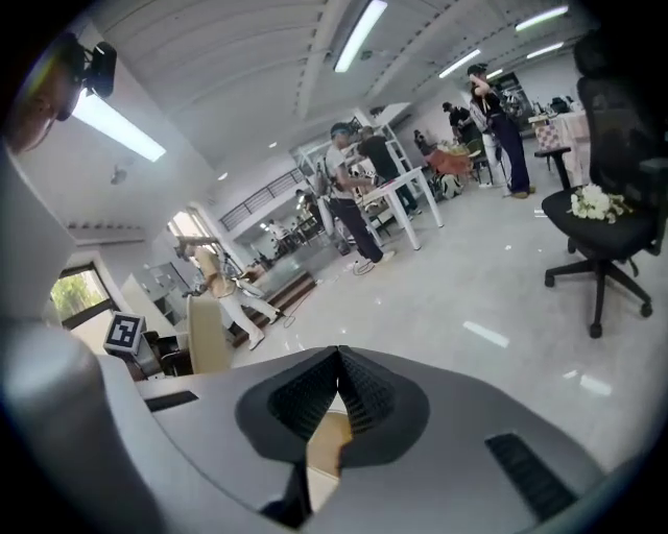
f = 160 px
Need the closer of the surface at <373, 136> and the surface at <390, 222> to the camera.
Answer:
The surface at <373, 136>, by the look of it.
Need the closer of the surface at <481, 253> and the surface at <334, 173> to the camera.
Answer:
The surface at <481, 253>, by the look of it.
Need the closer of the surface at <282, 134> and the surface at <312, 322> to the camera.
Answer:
The surface at <312, 322>, by the look of it.
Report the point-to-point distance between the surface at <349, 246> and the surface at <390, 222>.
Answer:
My estimate is 0.9 m.
